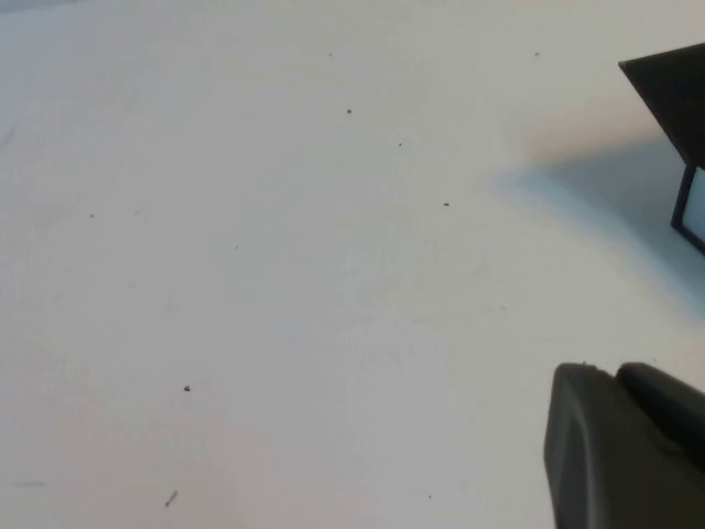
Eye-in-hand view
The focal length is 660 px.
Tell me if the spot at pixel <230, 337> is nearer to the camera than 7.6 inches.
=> No.
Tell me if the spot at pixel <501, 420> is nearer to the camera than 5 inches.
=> No.
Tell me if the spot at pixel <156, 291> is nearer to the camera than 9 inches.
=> No.
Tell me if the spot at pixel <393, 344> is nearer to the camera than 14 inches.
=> Yes.
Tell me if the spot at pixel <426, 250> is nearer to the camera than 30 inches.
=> Yes.
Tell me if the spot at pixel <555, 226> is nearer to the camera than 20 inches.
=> Yes.
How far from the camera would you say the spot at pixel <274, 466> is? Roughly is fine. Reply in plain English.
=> From the viewpoint of this photo, the spot at pixel <274, 466> is 10 inches away.
